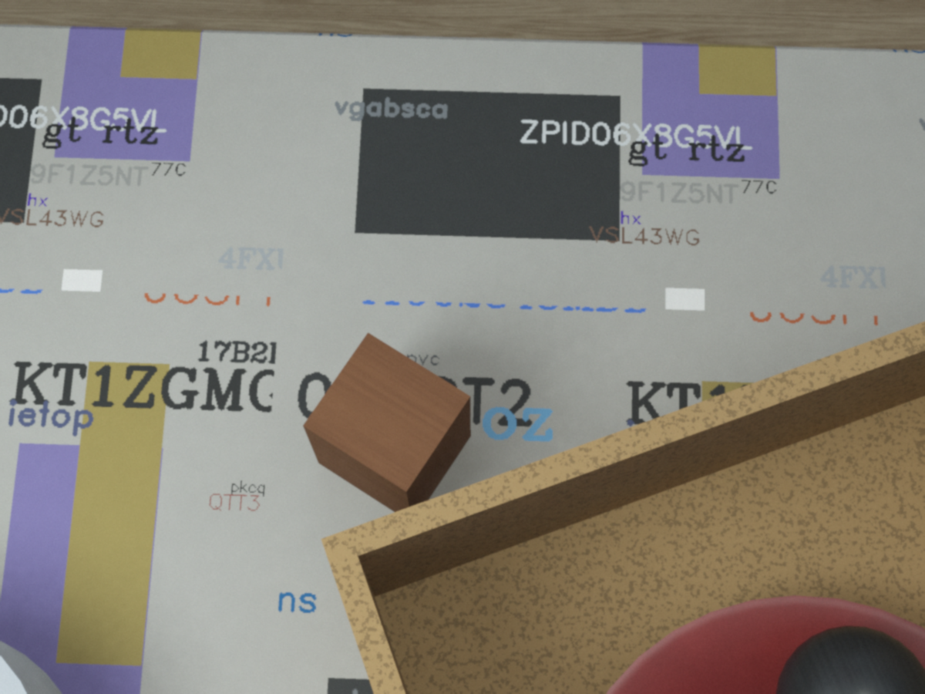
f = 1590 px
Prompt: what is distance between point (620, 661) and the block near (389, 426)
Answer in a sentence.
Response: The distance from point (620, 661) to the block near (389, 426) is 0.10 metres.

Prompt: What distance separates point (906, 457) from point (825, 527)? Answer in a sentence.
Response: In the real scene, point (906, 457) and point (825, 527) are separated by 0.03 metres, point to point.

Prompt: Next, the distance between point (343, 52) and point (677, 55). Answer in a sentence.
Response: The Euclidean distance from point (343, 52) to point (677, 55) measures 0.11 metres.

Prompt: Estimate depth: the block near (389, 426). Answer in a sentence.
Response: Looking through the camera, the block near (389, 426) is about 0.45 metres away.

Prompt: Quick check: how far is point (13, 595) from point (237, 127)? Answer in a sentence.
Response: The straight-line distance between point (13, 595) and point (237, 127) is 0.17 metres.

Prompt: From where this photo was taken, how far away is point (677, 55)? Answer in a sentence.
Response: The distance from the camera to point (677, 55) is 0.53 metres.

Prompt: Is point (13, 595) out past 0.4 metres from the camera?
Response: yes

